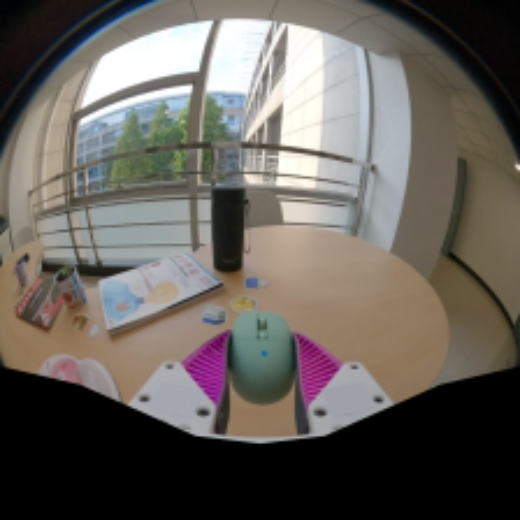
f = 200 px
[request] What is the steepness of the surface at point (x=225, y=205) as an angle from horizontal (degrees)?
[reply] 84
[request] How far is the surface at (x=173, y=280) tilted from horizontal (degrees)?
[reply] 1
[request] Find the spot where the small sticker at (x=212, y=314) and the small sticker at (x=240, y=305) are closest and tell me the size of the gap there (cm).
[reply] 2.2
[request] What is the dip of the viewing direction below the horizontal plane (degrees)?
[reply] 28
